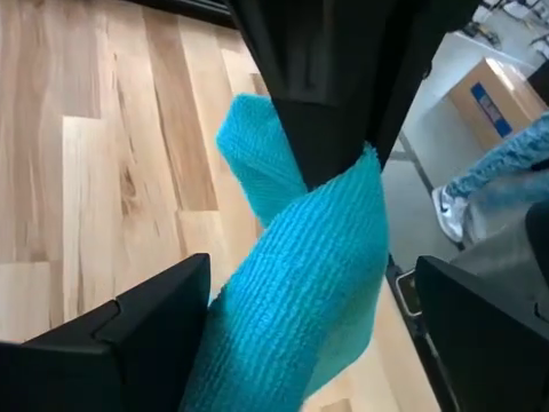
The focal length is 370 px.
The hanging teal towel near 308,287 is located 2.7 centimeters from the end effector's fingertips.
